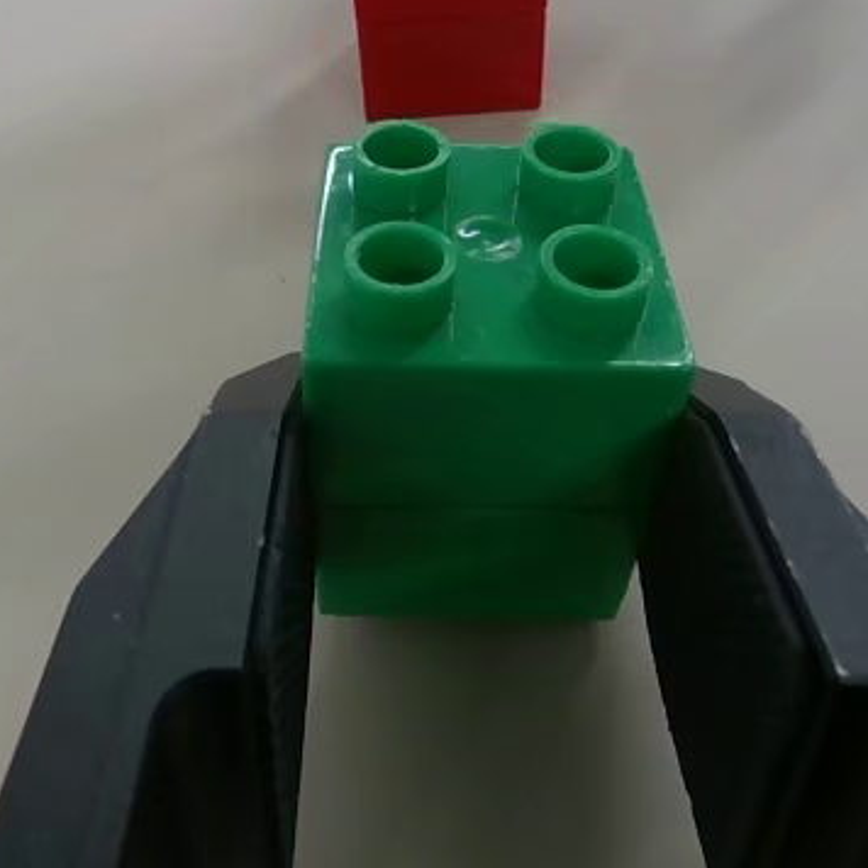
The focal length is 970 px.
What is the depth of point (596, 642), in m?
0.10
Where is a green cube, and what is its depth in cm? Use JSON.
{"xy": [486, 376], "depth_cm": 7.8}
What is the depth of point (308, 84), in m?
0.19
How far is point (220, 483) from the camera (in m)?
0.07
